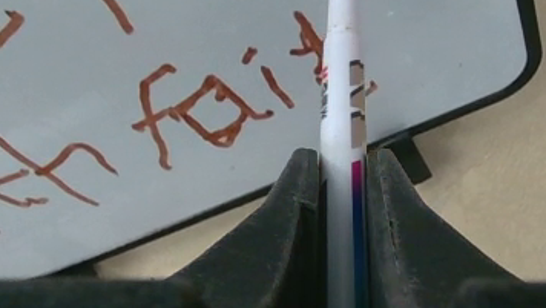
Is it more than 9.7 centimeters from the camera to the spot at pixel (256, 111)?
Yep.
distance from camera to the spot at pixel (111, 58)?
21.1 centimeters.
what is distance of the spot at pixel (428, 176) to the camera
27.4 centimeters.
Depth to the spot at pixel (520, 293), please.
3.3 centimeters.
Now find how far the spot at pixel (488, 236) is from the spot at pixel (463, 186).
2.4 centimeters.
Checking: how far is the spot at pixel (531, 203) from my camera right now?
28.1 centimeters.
